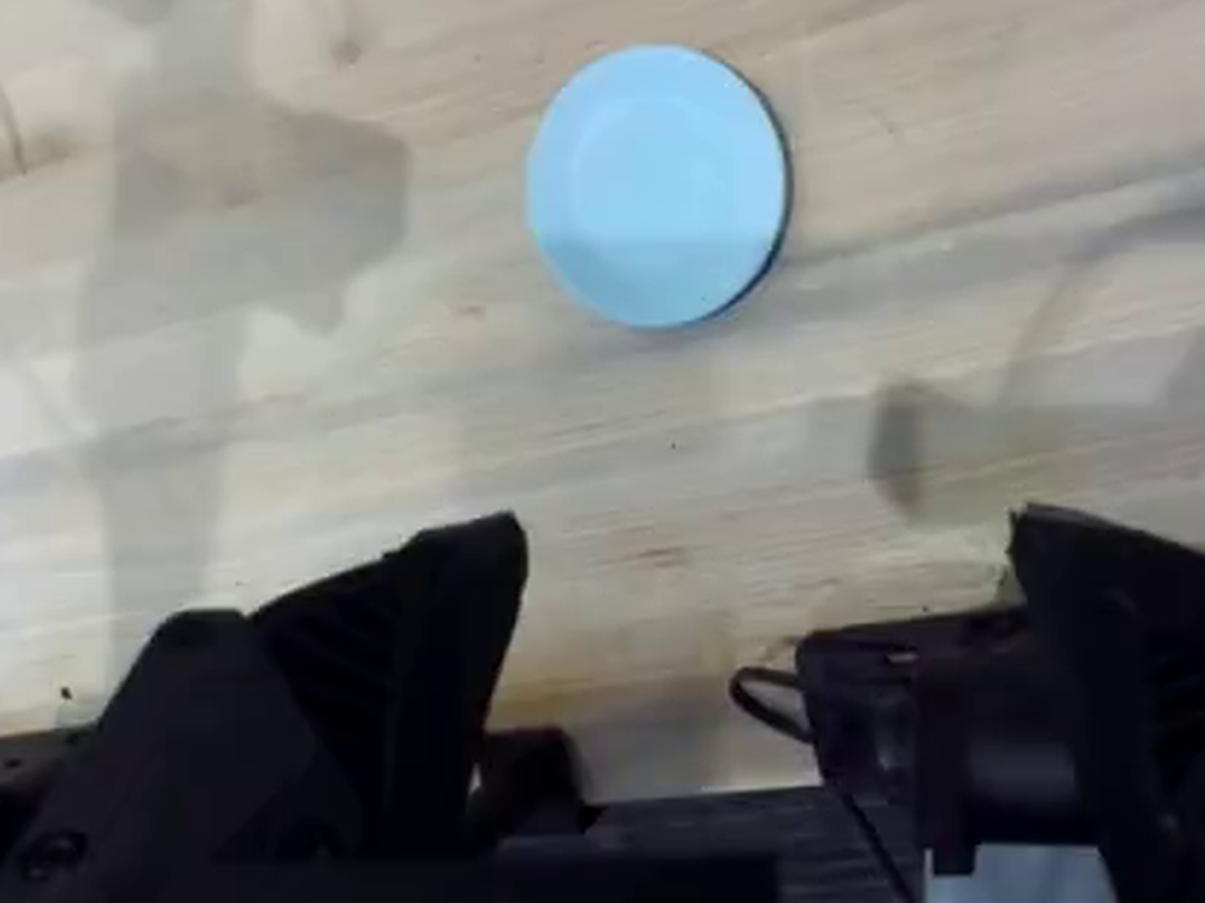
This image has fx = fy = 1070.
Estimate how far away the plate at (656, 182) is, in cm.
43.6
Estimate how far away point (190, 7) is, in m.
0.499
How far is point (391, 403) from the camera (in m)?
0.500
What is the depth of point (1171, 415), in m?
0.408
